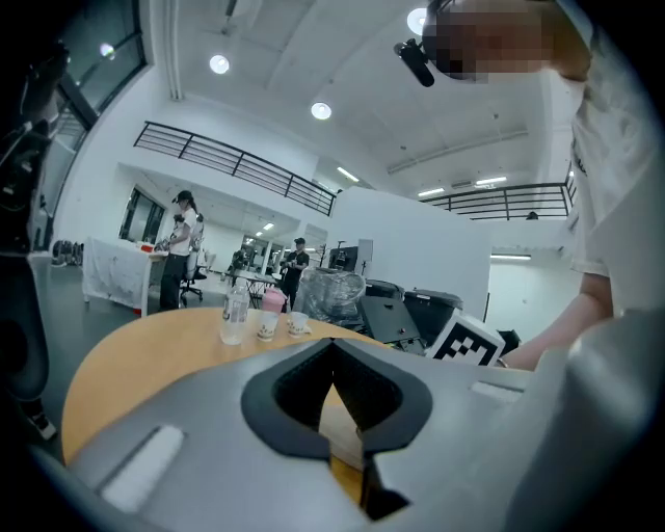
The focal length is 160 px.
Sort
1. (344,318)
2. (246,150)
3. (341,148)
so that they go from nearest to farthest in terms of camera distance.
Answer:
(344,318)
(246,150)
(341,148)

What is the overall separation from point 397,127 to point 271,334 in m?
6.16

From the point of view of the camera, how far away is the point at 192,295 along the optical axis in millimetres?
2569

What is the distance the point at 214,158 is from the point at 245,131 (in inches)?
48.17

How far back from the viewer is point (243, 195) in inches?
134.70

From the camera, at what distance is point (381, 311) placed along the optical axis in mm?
988

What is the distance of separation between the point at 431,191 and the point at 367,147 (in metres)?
3.52

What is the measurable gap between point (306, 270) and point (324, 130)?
17.010 feet

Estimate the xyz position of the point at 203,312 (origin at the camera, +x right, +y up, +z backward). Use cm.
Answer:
(-54.1, -20.2, -53.0)

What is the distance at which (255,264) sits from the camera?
7.36 meters

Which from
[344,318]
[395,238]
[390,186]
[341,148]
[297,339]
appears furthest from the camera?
[390,186]

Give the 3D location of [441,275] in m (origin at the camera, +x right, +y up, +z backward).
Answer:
(1.526, -0.169, -1.951)

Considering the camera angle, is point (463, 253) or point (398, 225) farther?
point (398, 225)

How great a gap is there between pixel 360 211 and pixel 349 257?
52.09 inches

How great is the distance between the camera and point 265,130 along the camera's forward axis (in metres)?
3.58

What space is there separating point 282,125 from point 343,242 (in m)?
4.00

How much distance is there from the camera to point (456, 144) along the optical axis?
11.974ft

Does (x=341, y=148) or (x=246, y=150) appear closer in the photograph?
(x=246, y=150)

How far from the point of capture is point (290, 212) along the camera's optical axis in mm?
4210

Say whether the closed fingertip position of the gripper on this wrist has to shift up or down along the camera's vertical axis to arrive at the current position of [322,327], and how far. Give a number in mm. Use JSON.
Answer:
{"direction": "down", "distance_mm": 284}

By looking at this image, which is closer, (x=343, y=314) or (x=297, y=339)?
(x=297, y=339)

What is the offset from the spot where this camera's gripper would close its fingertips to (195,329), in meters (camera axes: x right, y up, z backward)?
(-0.442, -0.156, -0.271)

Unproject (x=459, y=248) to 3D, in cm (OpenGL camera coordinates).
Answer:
(176.7, 21.0, -182.8)

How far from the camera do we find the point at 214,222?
610.6 centimetres

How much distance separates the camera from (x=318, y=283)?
4.869 ft

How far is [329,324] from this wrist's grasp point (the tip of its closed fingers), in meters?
0.82

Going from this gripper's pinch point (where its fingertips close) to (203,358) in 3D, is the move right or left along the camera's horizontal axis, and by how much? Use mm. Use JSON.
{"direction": "left", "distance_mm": 318}
